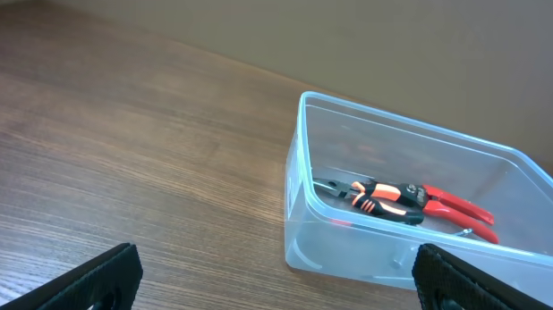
**Can you tell how far pixel column 511, row 60 is from the camera? Tell me briefly.**
20.7 inches, roughly.

**Please tell me the depth of pixel column 11, row 121 as seen from the camera. Tell me briefly.**
About 12.4 inches.

**Determine whether pixel column 6, row 100 is positioned farther from the camera than pixel column 166, row 20.**
Nope.

